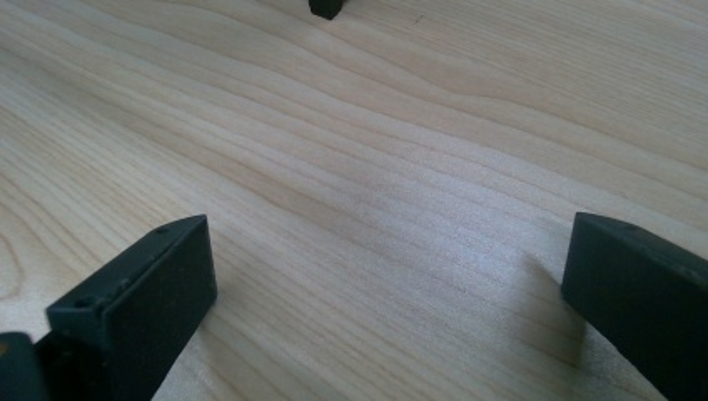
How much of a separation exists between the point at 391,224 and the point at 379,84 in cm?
5.4

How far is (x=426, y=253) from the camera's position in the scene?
0.331 feet

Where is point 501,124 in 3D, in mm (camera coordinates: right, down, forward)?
(50, -26, 120)

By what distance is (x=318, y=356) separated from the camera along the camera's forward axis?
89mm

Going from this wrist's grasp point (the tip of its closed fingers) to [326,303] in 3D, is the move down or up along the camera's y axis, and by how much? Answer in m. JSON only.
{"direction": "down", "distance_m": 0.018}

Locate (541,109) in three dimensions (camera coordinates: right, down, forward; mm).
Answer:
(65, -31, 123)

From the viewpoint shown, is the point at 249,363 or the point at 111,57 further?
the point at 111,57

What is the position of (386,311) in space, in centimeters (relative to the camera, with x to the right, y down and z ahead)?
(0.9, 2.9, 9.4)

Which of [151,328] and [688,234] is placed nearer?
[151,328]

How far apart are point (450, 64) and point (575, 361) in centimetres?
10.2

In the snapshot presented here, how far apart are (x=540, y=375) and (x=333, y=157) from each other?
0.266ft

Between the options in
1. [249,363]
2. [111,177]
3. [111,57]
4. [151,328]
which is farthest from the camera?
[111,57]

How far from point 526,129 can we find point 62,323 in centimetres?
12.7

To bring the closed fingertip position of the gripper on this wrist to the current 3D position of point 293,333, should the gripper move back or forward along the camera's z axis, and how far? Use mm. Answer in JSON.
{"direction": "back", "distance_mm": 21}

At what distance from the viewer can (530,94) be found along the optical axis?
0.414 feet

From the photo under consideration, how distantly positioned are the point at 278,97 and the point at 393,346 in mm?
89

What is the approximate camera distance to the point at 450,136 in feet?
0.388

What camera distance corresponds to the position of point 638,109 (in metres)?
0.123

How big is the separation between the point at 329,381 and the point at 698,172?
0.126 meters

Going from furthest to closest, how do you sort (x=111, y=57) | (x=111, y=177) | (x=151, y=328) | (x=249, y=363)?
(x=111, y=57) → (x=111, y=177) → (x=249, y=363) → (x=151, y=328)

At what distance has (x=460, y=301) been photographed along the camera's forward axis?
0.312ft

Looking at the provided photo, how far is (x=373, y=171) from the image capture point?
0.113 metres

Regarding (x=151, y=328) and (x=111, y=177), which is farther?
(x=111, y=177)

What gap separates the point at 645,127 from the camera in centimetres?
11.9

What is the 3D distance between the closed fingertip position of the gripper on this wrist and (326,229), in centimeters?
1.8

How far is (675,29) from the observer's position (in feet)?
0.460

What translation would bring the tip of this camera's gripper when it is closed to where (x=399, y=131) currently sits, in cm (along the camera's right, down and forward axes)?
(0.7, -3.1, 0.7)
